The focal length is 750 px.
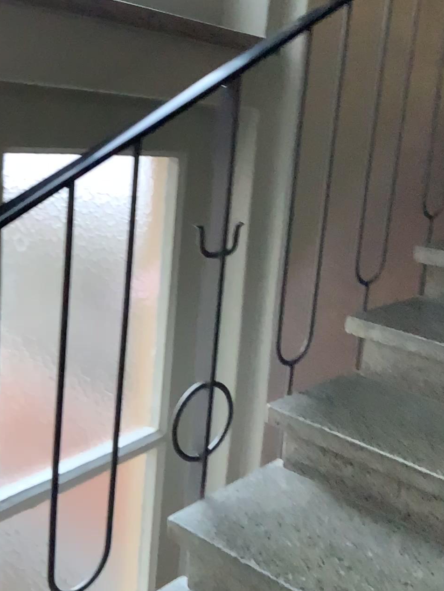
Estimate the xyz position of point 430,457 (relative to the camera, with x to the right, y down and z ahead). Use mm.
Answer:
(438, 340, 1559)

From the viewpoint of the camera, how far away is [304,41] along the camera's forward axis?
6.76 feet

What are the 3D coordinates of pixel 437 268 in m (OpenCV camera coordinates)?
(0.62, -0.08, 2.10)

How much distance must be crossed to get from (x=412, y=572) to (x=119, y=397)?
0.65 m

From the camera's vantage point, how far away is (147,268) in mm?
2105

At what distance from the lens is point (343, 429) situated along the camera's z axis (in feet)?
5.45

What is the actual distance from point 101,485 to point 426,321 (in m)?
0.98

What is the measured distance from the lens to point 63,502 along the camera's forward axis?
60.3 inches

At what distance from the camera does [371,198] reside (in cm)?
243

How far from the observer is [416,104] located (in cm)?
252

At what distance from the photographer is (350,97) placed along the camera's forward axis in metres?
2.21

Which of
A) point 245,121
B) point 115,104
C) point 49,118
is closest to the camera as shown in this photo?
point 49,118

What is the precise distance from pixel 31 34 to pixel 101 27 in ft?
0.55

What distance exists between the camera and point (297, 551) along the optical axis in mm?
1469

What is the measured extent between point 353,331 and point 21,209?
0.98m

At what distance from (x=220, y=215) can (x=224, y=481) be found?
1005mm

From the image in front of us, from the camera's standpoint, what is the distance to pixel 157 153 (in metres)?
2.01

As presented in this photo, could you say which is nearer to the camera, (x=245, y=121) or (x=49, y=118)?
(x=49, y=118)

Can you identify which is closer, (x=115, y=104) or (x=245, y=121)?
(x=115, y=104)

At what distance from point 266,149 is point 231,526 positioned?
3.44 feet

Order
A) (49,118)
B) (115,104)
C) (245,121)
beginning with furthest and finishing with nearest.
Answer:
(245,121) → (115,104) → (49,118)

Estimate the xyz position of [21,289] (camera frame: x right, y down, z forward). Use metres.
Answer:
(-0.45, -0.01, 1.71)
